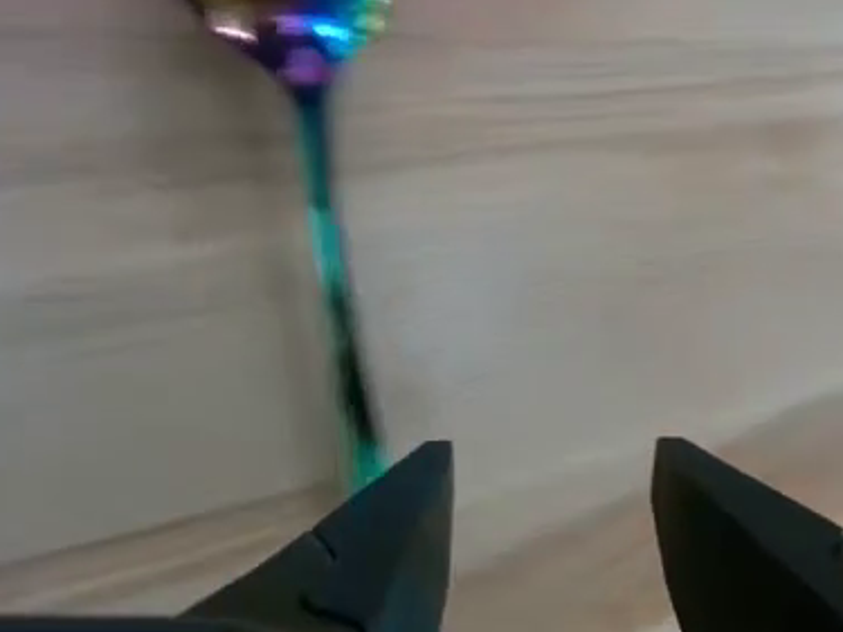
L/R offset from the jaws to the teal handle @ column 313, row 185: left by 4.1 cm
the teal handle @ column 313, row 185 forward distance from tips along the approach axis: 2.6 cm
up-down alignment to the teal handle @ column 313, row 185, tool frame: up by 3.9 cm
